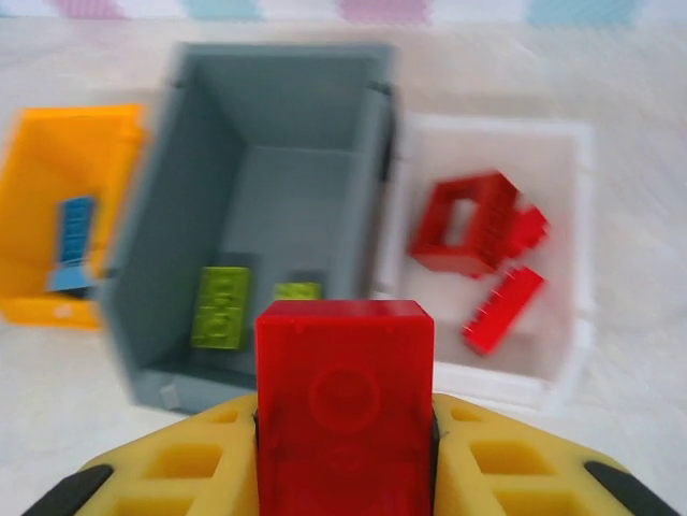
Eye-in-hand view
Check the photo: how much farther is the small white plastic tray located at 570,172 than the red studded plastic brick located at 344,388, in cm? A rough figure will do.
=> 19
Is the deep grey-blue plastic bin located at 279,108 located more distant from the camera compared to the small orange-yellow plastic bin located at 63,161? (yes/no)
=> No
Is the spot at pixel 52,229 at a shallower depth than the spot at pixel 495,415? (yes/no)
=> No
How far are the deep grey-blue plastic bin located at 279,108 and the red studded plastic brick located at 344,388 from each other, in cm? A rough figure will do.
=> 30
